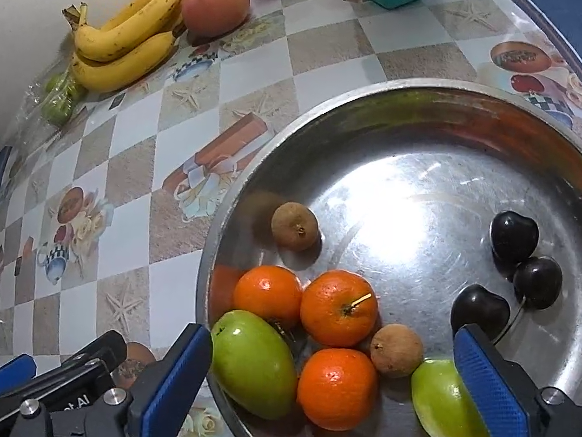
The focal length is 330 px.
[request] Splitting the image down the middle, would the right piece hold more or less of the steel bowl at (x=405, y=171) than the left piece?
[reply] More.
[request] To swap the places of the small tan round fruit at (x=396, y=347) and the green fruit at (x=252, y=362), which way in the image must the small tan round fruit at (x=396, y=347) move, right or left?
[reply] Left.
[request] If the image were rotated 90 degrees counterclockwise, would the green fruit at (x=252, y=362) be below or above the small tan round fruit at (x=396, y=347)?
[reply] Below.
